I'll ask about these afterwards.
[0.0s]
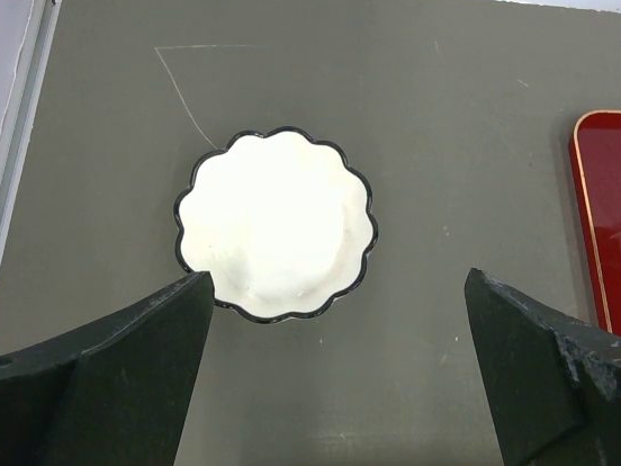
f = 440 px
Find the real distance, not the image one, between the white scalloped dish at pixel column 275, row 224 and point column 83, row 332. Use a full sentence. Measured in 3D, the distance from the white scalloped dish at pixel column 275, row 224 to point column 83, row 332 is 244 mm.
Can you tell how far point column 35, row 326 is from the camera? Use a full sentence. The picture puts point column 35, row 326 at a depth of 330 mm.
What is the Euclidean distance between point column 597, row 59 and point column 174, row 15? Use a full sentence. A string stretched from point column 597, row 59 to point column 174, row 15 would measure 402 mm.
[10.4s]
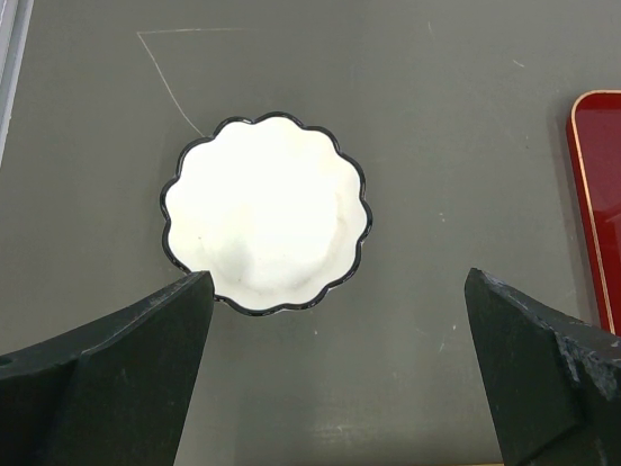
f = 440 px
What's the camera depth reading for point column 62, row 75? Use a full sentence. As far as I can tell, point column 62, row 75 is 363 mm from the camera.
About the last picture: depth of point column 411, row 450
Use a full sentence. From where the picture was taken, point column 411, row 450 is about 308 mm away.
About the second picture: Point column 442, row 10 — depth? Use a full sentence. The z-distance from the camera to point column 442, row 10 is 393 mm.
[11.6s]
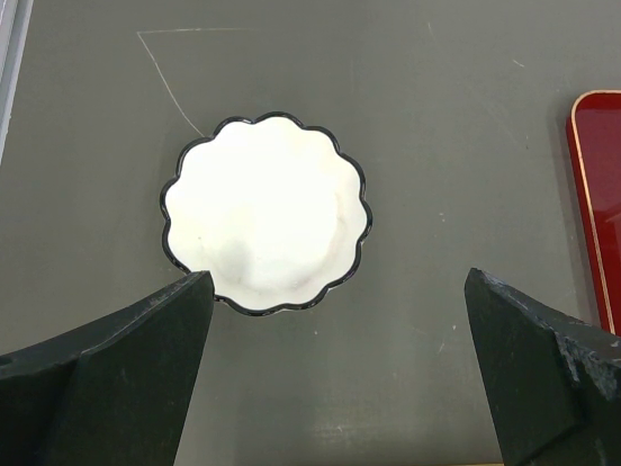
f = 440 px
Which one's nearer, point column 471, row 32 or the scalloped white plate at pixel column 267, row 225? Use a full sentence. Of the two, point column 471, row 32 and the scalloped white plate at pixel column 267, row 225, the one nearest the camera is the scalloped white plate at pixel column 267, row 225.
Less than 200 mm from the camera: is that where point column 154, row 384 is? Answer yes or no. yes
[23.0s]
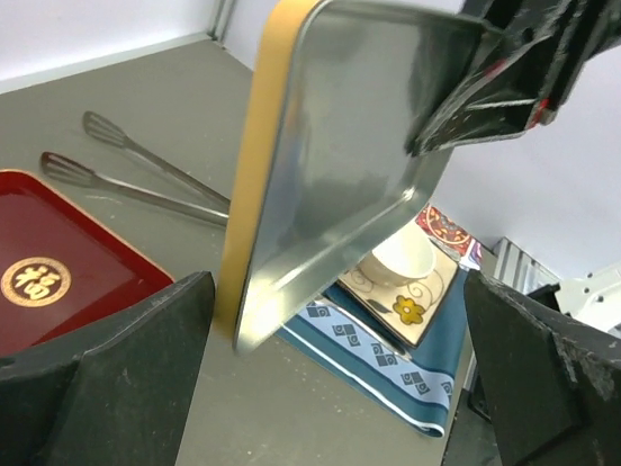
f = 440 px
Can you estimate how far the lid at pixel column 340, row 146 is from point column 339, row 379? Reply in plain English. Straight-line distance, point column 339, row 379 to the lid at pixel column 340, row 146: 400 mm.
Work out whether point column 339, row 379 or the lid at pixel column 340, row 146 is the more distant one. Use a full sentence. Ranking point column 339, row 379 and the lid at pixel column 340, row 146 by depth, the farther comes out as point column 339, row 379.
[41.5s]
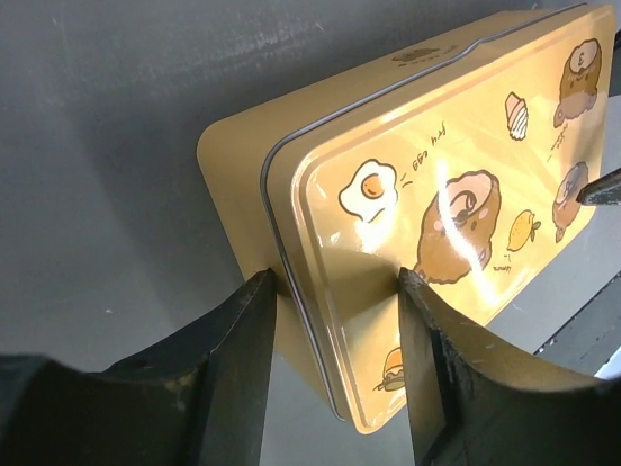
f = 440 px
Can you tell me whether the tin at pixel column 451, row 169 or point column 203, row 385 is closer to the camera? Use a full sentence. Of the tin at pixel column 451, row 169 and point column 203, row 385, the one in front from the camera's view is point column 203, row 385.
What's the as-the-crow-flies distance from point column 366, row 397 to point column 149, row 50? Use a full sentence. The Euclidean distance from point column 366, row 397 to point column 149, row 50 measures 134 mm.
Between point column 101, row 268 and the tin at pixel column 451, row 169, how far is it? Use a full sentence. The tin at pixel column 451, row 169 and point column 101, row 268 are 123 mm apart.
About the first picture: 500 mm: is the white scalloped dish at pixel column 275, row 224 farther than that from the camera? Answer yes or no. no
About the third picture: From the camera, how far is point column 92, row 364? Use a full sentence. The range from the camera to point column 92, row 364 is 83 mm.
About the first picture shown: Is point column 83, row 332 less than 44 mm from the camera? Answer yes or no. no
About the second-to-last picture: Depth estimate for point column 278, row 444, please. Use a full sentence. As far as I can tell, point column 278, row 444 is 441 mm from the camera.
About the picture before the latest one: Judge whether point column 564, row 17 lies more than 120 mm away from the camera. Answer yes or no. yes
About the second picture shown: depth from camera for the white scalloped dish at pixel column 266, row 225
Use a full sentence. Measured from the camera, the white scalloped dish at pixel column 266, row 225 is 326 mm away.
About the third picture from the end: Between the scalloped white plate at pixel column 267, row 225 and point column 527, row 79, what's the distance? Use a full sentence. The segment joining the scalloped white plate at pixel column 267, row 225 and point column 527, row 79 has a length of 267 mm.
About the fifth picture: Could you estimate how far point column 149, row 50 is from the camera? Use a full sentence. In camera coordinates, point column 149, row 50 has a depth of 139 mm.
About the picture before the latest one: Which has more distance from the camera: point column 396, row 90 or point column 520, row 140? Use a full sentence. Of point column 520, row 140 and point column 396, row 90, the more remote from the camera is point column 520, row 140.
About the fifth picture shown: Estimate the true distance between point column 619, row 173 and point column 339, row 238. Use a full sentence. The segment joining point column 619, row 173 and point column 339, row 238 has a length of 152 mm.
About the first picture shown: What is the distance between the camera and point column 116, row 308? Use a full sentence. The picture puts point column 116, row 308 at a depth of 334 mm.
